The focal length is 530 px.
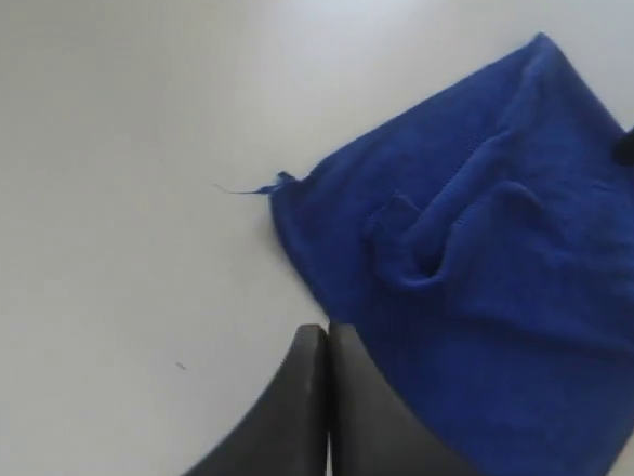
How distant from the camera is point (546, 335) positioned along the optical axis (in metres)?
0.363

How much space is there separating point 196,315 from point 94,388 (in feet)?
0.204

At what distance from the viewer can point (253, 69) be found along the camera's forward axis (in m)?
0.381

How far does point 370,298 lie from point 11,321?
0.643 feet

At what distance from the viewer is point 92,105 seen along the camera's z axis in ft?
1.096

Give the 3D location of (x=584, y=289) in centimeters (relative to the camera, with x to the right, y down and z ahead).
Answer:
(19.4, 3.7, 38.9)

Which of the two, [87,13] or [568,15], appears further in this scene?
[568,15]

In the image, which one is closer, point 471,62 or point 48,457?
point 48,457

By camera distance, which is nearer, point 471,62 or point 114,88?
point 114,88

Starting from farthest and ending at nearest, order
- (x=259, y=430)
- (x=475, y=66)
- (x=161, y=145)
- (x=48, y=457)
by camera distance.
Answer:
(x=475, y=66) → (x=161, y=145) → (x=48, y=457) → (x=259, y=430)

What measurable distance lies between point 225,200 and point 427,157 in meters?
0.151

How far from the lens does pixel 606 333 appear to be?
37.7 centimetres

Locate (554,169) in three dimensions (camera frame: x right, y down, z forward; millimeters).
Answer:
(189, -55, 424)

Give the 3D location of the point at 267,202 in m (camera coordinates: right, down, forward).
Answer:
(-0.032, -0.023, 0.345)

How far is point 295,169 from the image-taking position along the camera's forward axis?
1.179ft

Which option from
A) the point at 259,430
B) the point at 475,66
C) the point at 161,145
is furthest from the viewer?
the point at 475,66

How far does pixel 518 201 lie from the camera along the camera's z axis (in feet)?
1.300

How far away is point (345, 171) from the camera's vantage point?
36.0cm

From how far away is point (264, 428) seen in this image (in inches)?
3.04

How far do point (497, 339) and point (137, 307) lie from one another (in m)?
0.223

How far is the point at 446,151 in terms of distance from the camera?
39.1cm

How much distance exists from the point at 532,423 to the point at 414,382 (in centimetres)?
8.0

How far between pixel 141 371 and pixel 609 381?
301mm
